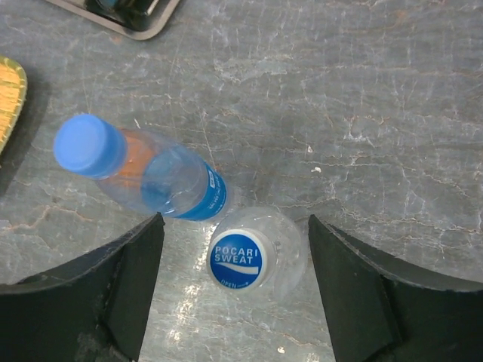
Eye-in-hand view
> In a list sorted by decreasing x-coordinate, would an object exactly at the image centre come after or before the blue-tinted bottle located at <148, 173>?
before
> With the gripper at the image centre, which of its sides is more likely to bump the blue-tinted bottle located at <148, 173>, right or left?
left
